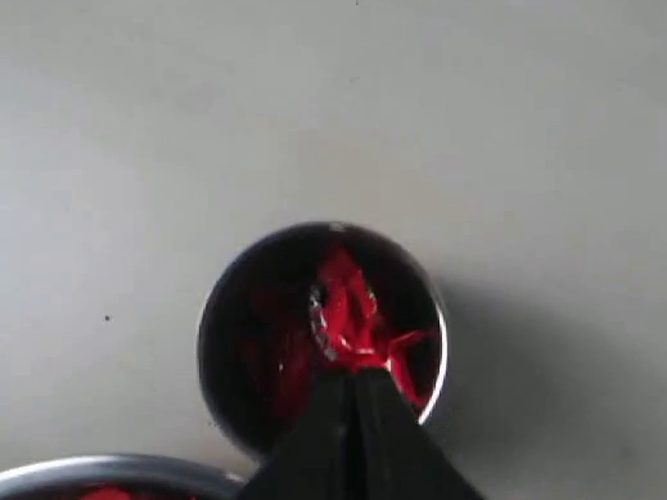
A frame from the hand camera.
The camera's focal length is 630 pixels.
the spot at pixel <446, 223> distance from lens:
9.5 inches
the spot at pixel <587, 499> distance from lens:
8.6 inches
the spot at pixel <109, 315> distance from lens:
9.8 inches
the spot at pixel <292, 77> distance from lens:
10.2 inches
